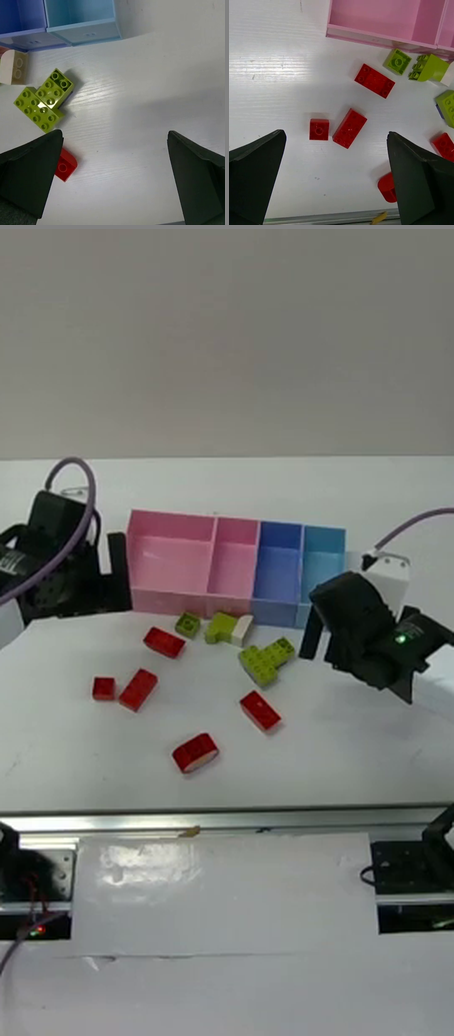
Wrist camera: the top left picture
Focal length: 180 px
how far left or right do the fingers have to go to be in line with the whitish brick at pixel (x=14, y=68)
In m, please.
0.141 m to the left

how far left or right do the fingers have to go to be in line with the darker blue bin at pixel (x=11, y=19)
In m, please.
0.146 m to the left

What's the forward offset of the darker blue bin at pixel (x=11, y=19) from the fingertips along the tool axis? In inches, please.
about 6.9 in

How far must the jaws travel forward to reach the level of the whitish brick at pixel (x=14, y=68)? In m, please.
about 0.123 m

